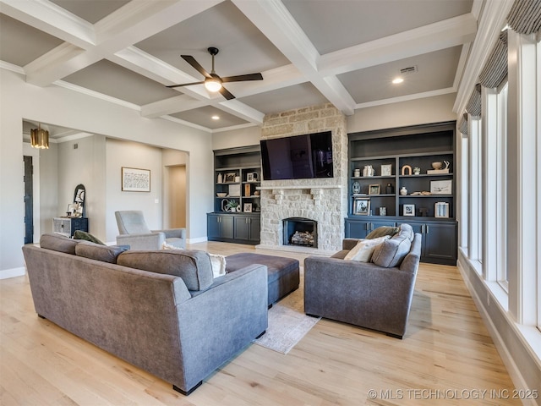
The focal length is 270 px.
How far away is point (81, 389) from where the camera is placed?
1.64m

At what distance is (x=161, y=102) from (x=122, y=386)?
4794 millimetres

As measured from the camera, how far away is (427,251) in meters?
4.69

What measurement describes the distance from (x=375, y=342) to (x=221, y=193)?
19.9ft

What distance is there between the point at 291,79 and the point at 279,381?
12.0 feet

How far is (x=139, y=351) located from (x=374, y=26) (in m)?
3.71

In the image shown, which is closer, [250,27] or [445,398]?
[445,398]

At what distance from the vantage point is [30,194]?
675 centimetres

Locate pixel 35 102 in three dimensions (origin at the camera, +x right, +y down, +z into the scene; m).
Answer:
(-3.55, -1.52, 4.11)

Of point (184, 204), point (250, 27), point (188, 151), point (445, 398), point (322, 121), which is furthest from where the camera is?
point (184, 204)

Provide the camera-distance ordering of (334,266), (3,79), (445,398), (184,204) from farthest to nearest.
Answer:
(184,204), (3,79), (334,266), (445,398)

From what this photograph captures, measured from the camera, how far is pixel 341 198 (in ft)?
17.6

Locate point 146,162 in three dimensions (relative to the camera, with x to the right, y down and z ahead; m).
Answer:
(-3.25, -1.06, 7.14)

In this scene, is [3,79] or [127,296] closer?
[127,296]

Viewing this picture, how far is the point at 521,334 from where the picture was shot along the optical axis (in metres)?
1.57

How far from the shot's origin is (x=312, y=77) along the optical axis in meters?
3.78

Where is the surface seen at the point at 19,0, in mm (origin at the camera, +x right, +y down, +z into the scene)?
(-2294, -1853, 2486)

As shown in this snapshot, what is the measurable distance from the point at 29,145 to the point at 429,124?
8.90 metres

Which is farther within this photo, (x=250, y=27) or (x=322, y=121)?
(x=322, y=121)

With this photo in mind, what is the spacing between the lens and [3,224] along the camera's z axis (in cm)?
389

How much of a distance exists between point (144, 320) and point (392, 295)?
184 cm

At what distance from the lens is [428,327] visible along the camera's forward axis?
2406 mm

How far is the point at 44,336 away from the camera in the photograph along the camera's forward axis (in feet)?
7.43
